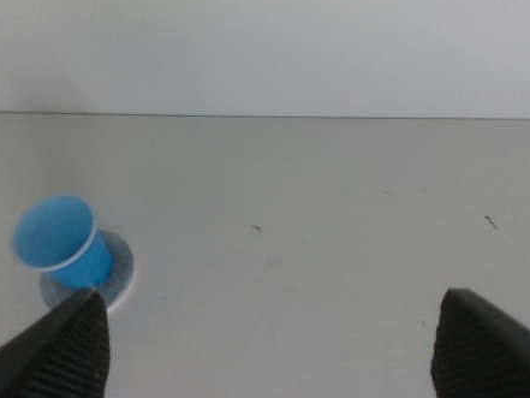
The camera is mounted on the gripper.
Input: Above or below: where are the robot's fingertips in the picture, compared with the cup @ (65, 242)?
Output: below
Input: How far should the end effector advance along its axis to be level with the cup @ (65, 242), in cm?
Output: 32.1 cm
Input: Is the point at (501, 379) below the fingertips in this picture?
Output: yes
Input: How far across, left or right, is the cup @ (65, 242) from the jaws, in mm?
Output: 162 mm to the left
